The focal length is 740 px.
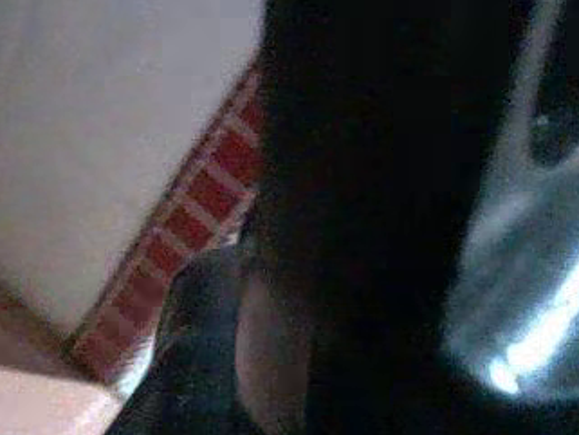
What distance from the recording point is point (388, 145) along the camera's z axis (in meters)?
0.05

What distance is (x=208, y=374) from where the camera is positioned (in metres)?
0.06

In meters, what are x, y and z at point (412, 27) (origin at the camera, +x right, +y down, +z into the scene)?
(0.007, -0.011, 0.043)

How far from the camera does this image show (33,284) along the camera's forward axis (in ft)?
2.72

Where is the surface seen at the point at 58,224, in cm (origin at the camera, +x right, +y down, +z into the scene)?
(-23.8, 0.8, 75.6)

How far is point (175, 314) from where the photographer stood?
0.243 feet

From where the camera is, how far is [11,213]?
787 millimetres

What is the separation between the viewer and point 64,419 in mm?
807

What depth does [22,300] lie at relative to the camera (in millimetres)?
856

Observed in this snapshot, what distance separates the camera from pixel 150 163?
637mm

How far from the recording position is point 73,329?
83.2 centimetres
